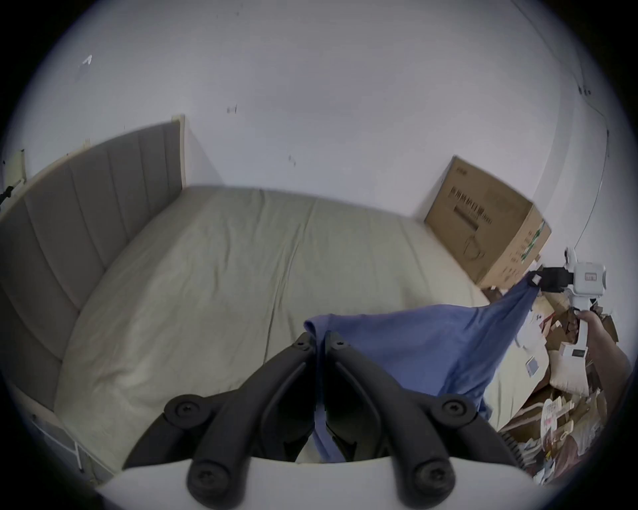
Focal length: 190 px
Estimate how far from the lens the spot at <454, 129> is. Report lengths in centimeters. No need to be exact. Write numbers in words.
Seventy-six centimetres
Can you tell me whether the spot at <291, 308> or the spot at <437, 255> is closer to the camera?
The spot at <291, 308>
Estimate how far from the lens the spot at <204, 283> is. Report lengths in centimeters. No need to be exact. Write numbers in words.
Forty-one centimetres
Relative to the camera, is the spot at <376, 205> farther off than the spot at <291, 306>?
Yes
Is the spot at <324, 257> less than 28 centimetres from the camera?
No
